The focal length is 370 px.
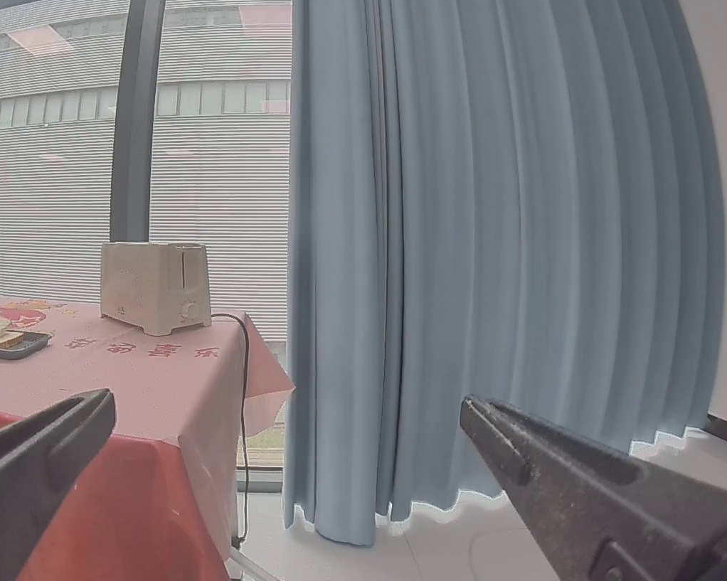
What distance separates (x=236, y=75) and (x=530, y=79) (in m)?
0.996

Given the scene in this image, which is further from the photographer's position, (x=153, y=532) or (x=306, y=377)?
(x=306, y=377)

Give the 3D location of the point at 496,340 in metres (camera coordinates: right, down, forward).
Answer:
(0.427, 0.166, 1.209)

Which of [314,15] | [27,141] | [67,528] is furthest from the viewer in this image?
[27,141]

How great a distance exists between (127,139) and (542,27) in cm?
146.4

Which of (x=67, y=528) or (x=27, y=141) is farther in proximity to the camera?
(x=27, y=141)

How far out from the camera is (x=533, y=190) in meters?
1.128

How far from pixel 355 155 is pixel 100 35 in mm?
1100

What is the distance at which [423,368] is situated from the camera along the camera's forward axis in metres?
1.159

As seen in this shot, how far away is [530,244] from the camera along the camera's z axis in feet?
3.807

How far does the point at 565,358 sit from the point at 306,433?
2.953 ft

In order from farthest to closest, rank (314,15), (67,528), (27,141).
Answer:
1. (27,141)
2. (314,15)
3. (67,528)

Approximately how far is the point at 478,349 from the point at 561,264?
0.394m

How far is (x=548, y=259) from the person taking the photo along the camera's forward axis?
3.950 feet

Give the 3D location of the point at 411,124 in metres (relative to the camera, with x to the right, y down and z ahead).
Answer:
(0.148, -0.461, 0.998)

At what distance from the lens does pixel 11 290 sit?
106.8 centimetres

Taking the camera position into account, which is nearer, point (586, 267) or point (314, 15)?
point (314, 15)

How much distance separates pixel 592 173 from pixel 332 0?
3.372 ft

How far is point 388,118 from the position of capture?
98.5 cm

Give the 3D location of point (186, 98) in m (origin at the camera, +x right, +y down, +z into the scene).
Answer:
(-0.586, -0.636, 1.046)

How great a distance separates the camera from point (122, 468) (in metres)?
0.275

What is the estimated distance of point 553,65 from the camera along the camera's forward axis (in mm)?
1064

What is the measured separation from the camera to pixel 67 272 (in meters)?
1.103
